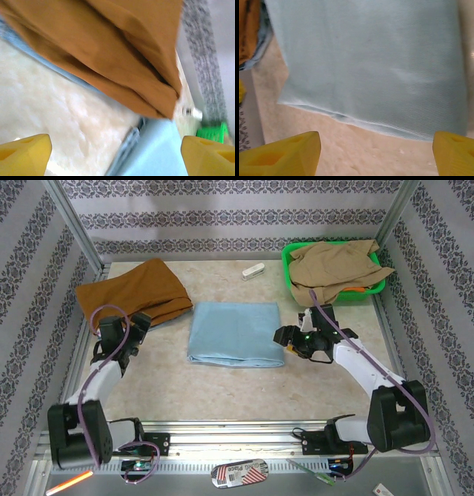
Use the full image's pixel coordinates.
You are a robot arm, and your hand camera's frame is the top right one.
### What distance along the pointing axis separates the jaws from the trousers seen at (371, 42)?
About 0.112 m.

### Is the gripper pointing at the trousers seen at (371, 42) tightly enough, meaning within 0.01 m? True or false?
False.

